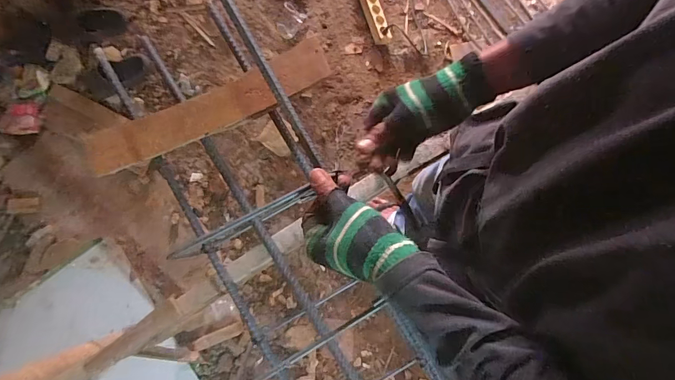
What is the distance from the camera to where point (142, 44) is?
141.9cm

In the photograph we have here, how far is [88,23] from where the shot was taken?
134.9 cm

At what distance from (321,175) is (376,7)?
1.14 metres

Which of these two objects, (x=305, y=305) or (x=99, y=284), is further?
(x=99, y=284)

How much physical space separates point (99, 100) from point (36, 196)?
416mm

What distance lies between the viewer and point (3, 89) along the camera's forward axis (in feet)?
4.66

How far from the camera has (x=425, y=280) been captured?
35.6 cm

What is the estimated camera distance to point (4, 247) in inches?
54.82

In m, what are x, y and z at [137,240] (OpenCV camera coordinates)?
(-0.716, 0.179, 1.389)

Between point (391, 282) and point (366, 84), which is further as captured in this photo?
point (366, 84)

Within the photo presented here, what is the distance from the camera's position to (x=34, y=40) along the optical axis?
5.084 feet

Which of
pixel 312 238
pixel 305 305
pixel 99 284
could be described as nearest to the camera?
pixel 312 238

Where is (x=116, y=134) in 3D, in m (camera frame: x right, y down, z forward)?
(-0.310, -0.079, 0.540)

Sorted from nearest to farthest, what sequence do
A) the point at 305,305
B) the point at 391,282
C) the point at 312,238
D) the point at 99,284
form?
the point at 391,282 < the point at 312,238 < the point at 305,305 < the point at 99,284

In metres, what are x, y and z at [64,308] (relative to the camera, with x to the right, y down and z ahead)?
(-0.947, 0.408, 1.351)

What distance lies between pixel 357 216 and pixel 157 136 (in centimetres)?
33.8

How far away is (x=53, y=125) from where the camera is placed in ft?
4.70

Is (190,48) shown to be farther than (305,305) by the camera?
Yes

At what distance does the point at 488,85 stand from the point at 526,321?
24.1cm

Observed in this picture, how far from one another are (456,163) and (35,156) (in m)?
1.56

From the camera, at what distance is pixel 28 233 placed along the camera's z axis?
1.38m

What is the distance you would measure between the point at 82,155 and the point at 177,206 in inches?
16.66

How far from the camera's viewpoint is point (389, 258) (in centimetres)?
36.2
